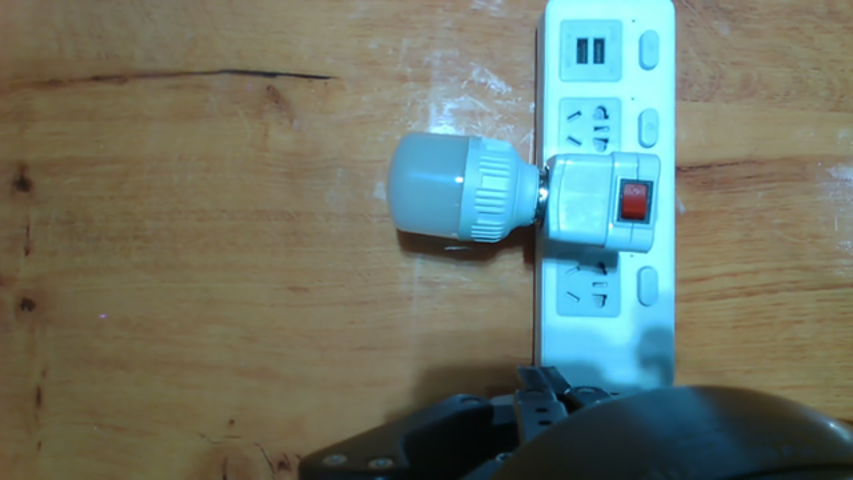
(1) What's the real length of the bulb, longest dimension?
Solution: 73 mm
(2) Grasp planning: width of the bulb?
Solution: 47 mm
(3) What's the 3D distance the socket at pixel [601, 60] to the bulb at pixel [460, 188]?
Solution: 122 mm
(4) Who is nearer to the camera, the socket or the bulb?
Solution: the bulb
